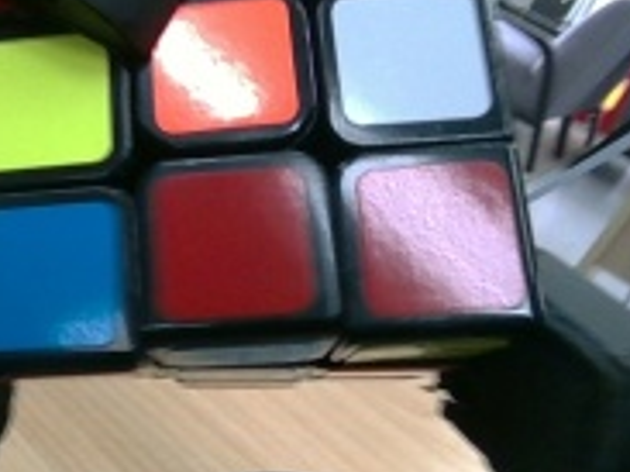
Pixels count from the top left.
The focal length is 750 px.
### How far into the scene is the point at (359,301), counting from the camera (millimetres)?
75 millimetres

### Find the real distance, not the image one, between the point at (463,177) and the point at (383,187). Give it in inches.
0.3 inches

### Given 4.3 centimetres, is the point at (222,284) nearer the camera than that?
No

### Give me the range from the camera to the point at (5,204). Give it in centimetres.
7.3 centimetres

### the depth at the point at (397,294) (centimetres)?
7.6 centimetres

